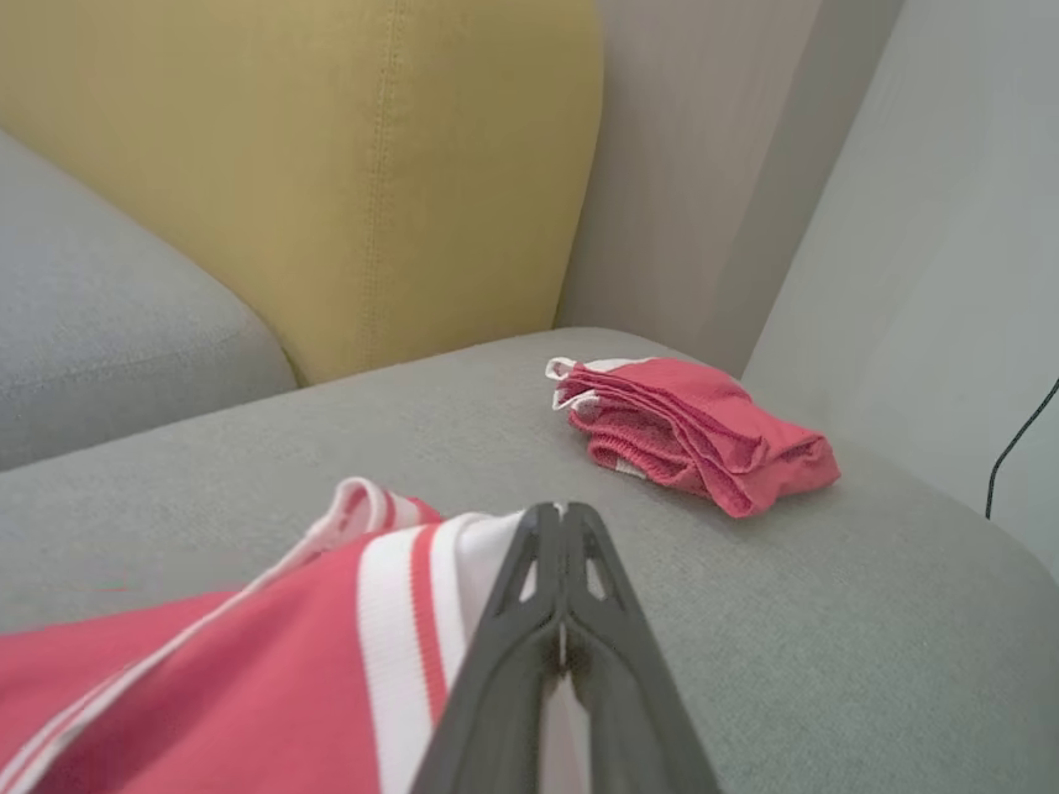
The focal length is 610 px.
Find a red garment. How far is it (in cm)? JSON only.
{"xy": [682, 432], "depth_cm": 35.3}
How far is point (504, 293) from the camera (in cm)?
65.3
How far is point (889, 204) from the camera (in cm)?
74.6
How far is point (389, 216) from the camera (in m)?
0.509
